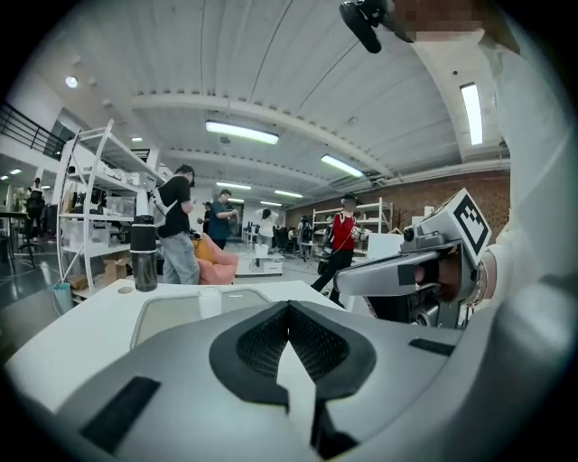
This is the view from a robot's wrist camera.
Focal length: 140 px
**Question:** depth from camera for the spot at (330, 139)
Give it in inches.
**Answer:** 89.1 in from the camera.

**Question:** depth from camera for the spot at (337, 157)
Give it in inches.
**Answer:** 124.6 in from the camera.

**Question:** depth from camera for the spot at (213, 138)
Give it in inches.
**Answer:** 101.4 in from the camera.

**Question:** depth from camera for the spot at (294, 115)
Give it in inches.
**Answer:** 76.3 in from the camera.

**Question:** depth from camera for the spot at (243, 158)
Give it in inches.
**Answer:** 139.9 in from the camera.

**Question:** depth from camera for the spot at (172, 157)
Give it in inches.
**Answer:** 112.8 in from the camera.

